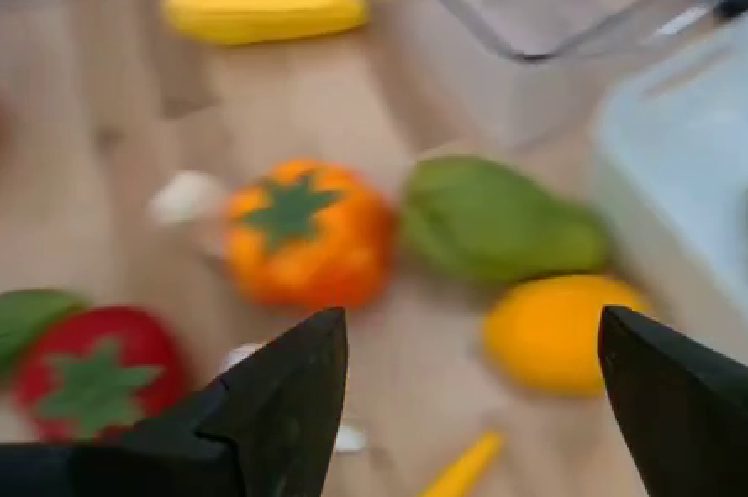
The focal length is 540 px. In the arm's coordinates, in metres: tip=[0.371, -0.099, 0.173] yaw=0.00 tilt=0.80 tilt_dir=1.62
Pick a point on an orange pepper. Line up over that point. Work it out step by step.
Orange pepper: at (306, 235)
Going straight down, the gripper lands at: (463, 429)
Offset right in the image ~ -0.068 m
Offset up in the image ~ 0.074 m
Image right, in the arm's axes = (cos(yaw), sin(yaw)) = (cos(0.00), sin(0.00)) = (1.000, 0.000)
Image up, in the arm's axes = (-sin(yaw), cos(yaw)) = (0.000, 1.000)
Move = offset right * image right + offset up * image up = -0.068 * (1.000, 0.000) + 0.074 * (0.000, 1.000) = (-0.068, 0.074) m
Target = tip + move = (0.371, -0.099) + (-0.068, 0.074) = (0.303, -0.025) m
Distance to move = sqrt((-0.068)**2 + 0.074**2) = 0.100 m
Already lined up (within 0.02 m)? 0.100 >= 0.02, so no
